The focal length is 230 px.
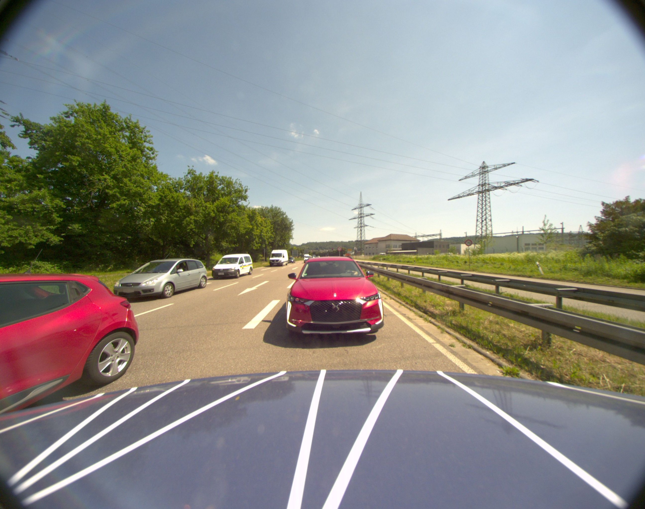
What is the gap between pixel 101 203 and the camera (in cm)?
1941

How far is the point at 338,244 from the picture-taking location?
130 ft

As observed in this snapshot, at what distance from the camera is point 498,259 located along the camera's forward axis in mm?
26777

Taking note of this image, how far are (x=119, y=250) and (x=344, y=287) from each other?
101 feet

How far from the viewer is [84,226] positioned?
1798cm

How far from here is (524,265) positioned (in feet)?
66.4

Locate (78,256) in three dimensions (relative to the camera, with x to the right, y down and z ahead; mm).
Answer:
(-21038, -30, 19422)

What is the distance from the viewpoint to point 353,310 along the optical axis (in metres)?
3.73

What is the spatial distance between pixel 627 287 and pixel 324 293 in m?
17.2

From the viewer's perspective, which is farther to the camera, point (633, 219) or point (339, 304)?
point (633, 219)

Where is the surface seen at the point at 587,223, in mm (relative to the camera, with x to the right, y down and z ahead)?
(25426, -3196, 21821)

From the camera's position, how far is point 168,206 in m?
21.9

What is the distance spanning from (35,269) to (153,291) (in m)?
14.9

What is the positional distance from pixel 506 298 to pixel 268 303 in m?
8.17

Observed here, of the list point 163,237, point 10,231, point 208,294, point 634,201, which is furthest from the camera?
point 163,237

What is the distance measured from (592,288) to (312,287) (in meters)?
16.4

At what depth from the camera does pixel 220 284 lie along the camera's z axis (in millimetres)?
13935

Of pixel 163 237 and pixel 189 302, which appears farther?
pixel 163 237

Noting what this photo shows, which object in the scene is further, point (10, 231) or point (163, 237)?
point (163, 237)

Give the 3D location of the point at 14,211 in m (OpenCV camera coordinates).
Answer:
(-20.14, -2.94, 14.77)

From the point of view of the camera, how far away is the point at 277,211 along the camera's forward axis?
53.4 meters

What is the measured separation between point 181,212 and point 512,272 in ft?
97.0

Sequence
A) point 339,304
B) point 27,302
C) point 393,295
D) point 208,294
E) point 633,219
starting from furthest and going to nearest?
point 633,219
point 208,294
point 393,295
point 339,304
point 27,302
